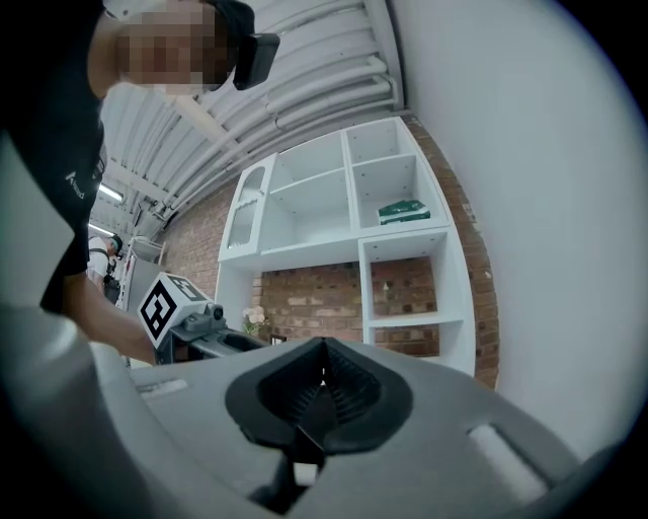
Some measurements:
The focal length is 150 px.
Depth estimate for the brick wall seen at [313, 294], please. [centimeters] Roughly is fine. It's roughly 84 centimeters from the lens.
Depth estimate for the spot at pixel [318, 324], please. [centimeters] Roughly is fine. It's roughly 78 centimeters from the lens.
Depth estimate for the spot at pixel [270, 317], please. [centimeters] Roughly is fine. It's roughly 90 centimeters from the lens.
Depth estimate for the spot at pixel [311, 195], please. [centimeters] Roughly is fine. It's roughly 76 centimeters from the lens.
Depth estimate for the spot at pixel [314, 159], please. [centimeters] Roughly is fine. It's roughly 87 centimeters from the lens.
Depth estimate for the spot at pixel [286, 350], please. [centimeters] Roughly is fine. It's roughly 9 centimeters from the lens.
